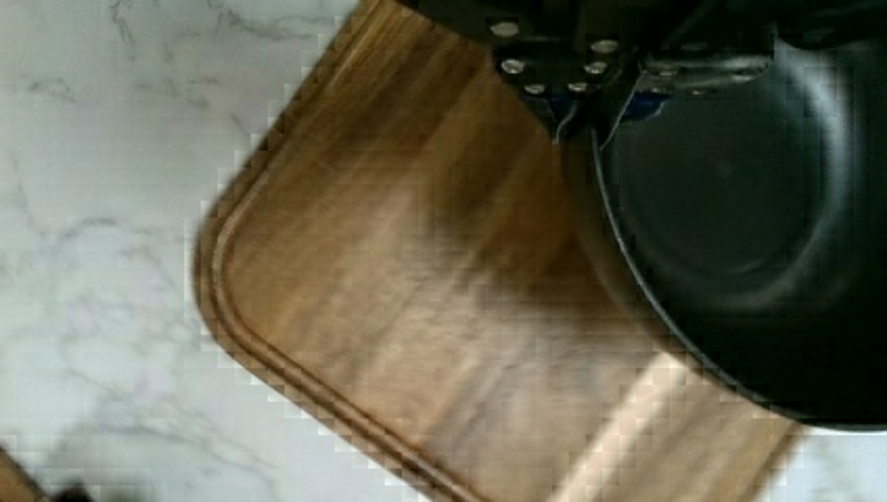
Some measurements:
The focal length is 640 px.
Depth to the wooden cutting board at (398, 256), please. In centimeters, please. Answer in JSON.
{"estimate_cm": 31.8}

